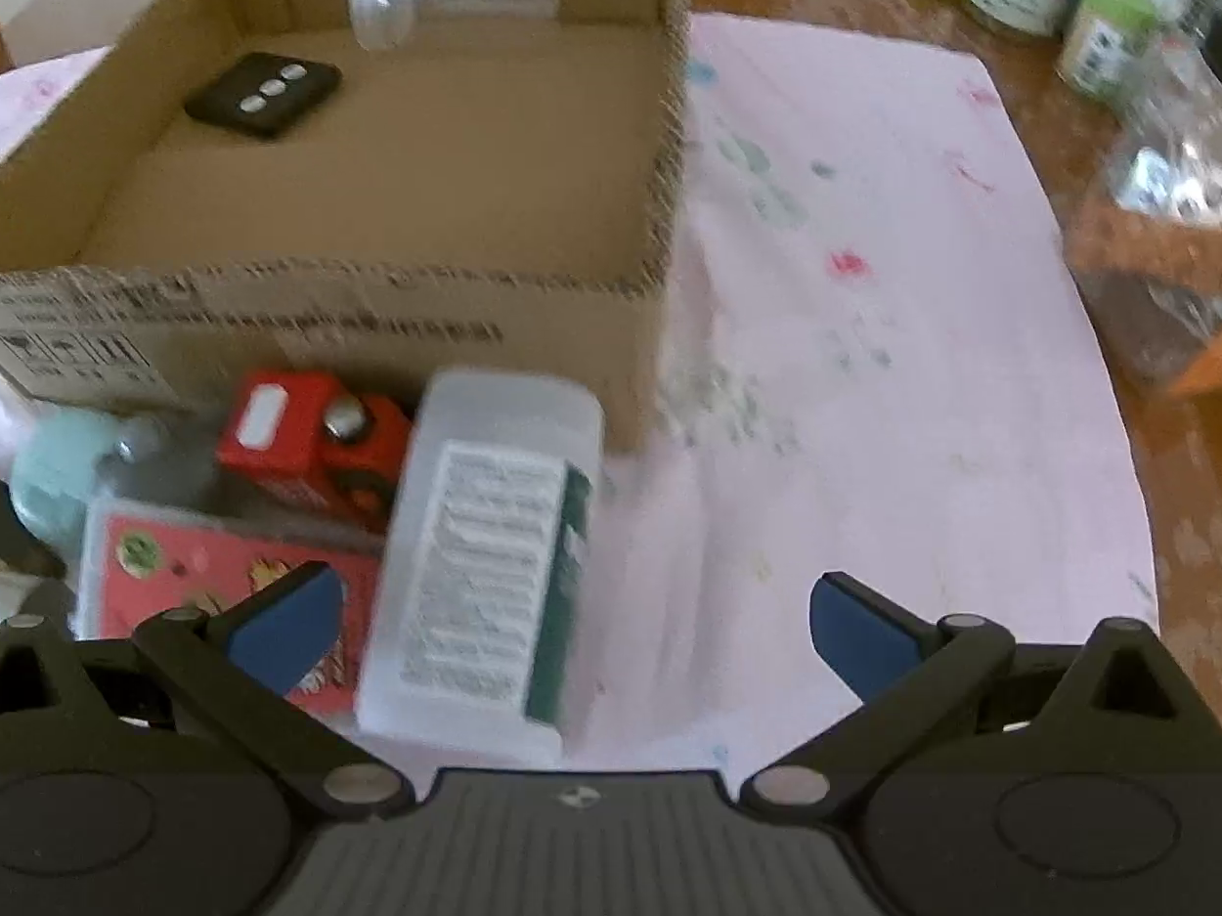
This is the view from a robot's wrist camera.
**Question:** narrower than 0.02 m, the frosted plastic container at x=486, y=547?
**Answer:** no

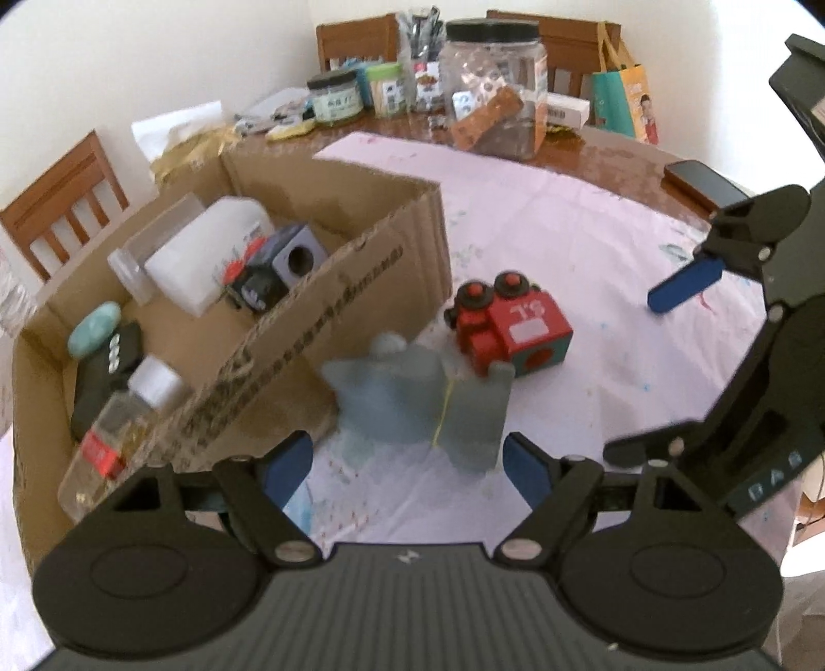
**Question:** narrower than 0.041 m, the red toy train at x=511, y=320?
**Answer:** no

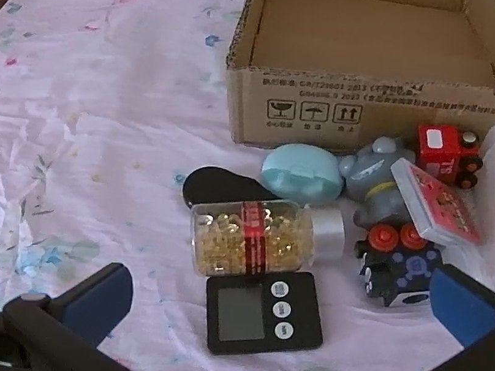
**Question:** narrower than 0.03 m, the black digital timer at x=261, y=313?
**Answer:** no

